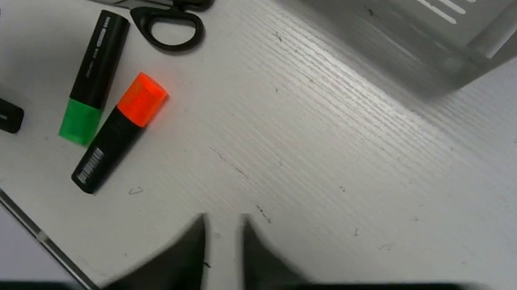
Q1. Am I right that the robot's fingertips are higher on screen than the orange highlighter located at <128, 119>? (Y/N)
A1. N.

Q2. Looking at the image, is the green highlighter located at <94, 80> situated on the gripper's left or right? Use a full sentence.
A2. From the hand's current position, the green highlighter located at <94, 80> is to the left.

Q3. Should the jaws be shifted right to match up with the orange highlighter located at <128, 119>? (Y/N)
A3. N.

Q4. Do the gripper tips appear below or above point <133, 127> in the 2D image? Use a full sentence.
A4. The gripper tips appear below point <133, 127> in the 2D image.

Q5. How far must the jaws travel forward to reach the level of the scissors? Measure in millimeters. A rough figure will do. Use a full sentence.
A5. Depth-wise, along the approach, the scissors lie in front of the fingers by 193 millimeters.

